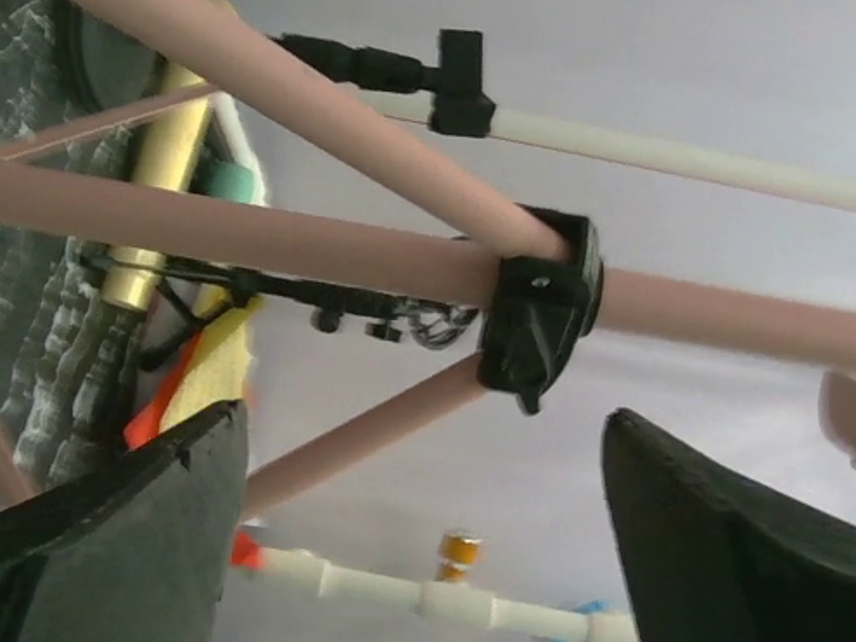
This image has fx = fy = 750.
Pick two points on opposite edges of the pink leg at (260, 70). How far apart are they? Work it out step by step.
Actual size ≈ 1.2 cm
Endpoints: (243, 100), (276, 45)
Size in the image = sqrt((276 - 243)^2 + (100 - 45)^2) = 64 px
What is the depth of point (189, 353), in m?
0.57
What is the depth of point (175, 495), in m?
0.11
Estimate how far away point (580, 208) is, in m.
0.82
